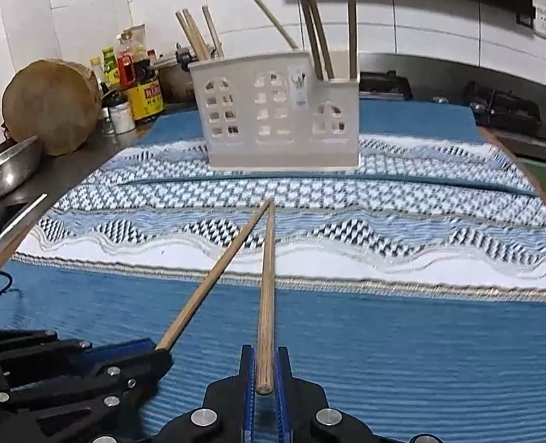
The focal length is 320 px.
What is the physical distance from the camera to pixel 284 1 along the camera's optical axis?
0.950 m

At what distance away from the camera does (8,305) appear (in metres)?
0.246

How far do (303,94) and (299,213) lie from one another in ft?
0.436

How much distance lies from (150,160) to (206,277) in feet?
0.983

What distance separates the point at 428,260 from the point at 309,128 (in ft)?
0.639

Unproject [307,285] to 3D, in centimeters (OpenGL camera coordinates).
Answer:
(2.6, -4.6, -23.1)

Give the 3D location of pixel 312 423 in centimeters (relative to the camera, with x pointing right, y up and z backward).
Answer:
(1.1, -5.0, -6.9)

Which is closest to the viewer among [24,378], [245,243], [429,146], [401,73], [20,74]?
[24,378]

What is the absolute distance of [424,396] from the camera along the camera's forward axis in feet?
0.481

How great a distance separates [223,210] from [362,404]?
0.237 meters

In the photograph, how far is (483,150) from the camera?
414 millimetres

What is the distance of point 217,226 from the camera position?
31.0 cm

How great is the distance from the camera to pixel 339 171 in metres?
0.370

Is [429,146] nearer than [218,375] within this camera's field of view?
No

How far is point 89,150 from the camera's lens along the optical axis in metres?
0.736

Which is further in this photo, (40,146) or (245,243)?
(40,146)

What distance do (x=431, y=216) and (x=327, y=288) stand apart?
14.2 centimetres

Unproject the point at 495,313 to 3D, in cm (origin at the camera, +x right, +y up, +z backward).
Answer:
(16.3, -5.9, -18.5)

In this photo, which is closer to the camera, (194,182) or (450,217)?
(450,217)

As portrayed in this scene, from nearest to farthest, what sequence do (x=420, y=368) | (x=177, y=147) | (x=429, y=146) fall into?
(x=420, y=368)
(x=429, y=146)
(x=177, y=147)

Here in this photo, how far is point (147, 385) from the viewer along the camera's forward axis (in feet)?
0.549

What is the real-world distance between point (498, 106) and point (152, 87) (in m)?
1.005

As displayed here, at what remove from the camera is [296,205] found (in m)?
0.325
